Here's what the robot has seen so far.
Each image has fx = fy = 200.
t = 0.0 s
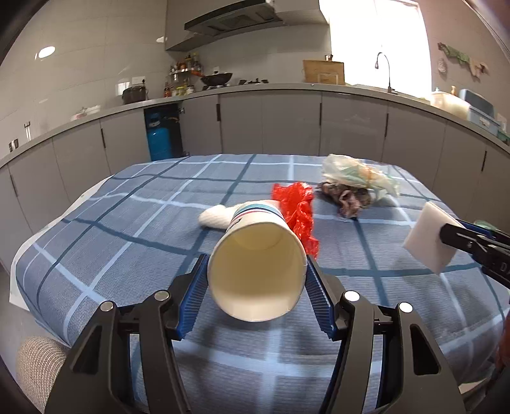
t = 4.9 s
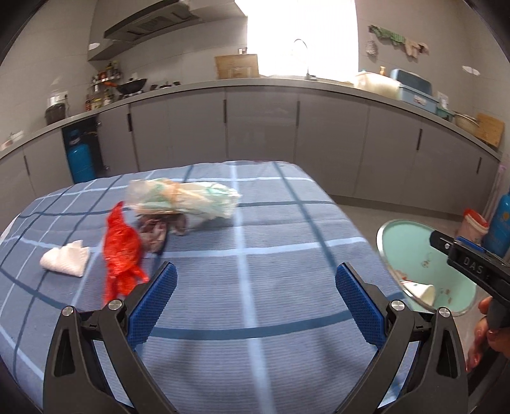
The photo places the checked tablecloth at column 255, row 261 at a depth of twenty-two centimetres.
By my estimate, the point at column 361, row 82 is ninety centimetres from the camera.
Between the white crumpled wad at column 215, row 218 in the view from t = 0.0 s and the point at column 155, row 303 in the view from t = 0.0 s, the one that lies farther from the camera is the white crumpled wad at column 215, row 218 in the view from t = 0.0 s.
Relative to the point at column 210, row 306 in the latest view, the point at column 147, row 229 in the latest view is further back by six centimetres.
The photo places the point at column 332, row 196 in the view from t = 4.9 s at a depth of one hundred twenty-four centimetres.
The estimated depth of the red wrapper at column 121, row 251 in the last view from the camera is eighteen centimetres.
